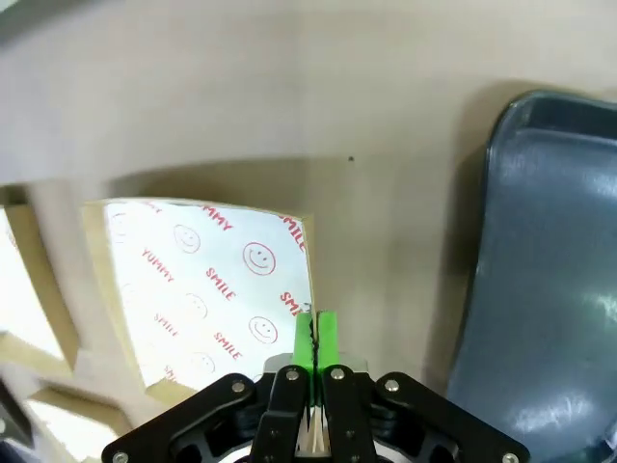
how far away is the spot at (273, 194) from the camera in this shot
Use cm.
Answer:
~17.7 cm.
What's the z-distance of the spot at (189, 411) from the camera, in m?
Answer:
~0.089 m.
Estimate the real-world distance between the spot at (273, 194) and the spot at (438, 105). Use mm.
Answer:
~94 mm.
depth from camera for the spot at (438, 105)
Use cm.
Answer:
~15.3 cm.
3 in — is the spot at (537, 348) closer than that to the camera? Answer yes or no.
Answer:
No.
